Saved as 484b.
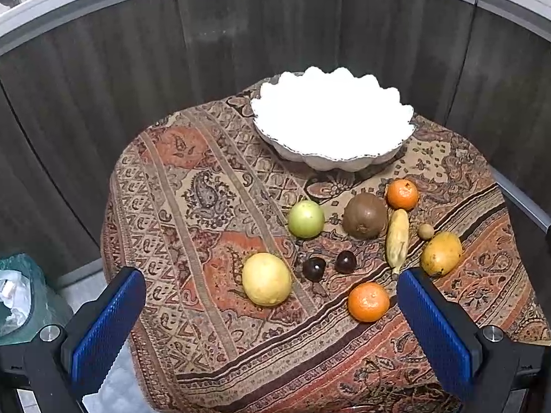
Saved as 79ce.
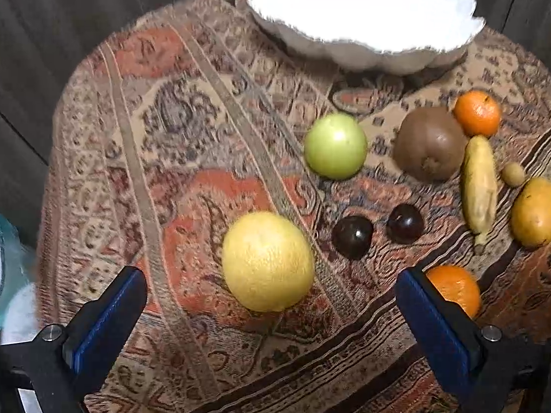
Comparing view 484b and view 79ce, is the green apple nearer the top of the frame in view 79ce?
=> yes
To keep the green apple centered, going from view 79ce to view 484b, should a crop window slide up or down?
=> down
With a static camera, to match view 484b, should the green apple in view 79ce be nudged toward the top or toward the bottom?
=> toward the bottom
